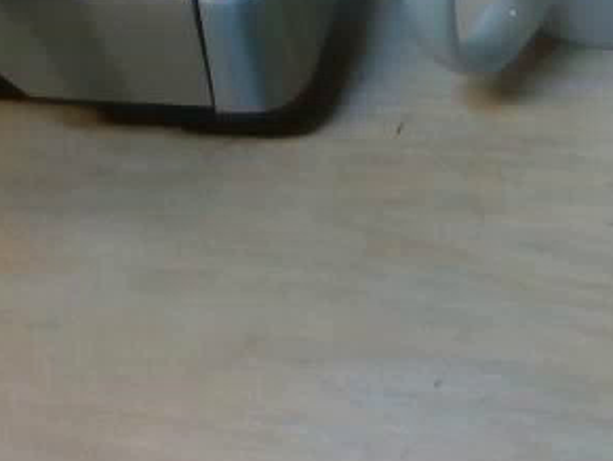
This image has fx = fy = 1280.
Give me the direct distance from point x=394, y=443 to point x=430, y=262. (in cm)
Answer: 5.2 centimeters
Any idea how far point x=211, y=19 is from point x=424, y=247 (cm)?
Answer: 8.0 centimeters
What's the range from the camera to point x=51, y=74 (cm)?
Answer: 36.4 centimeters
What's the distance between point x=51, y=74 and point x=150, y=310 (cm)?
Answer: 7.4 centimeters
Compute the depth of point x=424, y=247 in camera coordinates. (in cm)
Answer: 33.6 centimeters
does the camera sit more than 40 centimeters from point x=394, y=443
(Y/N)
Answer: N
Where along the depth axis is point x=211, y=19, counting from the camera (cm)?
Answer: 33.4 centimeters
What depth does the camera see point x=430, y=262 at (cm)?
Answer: 33.3 centimeters
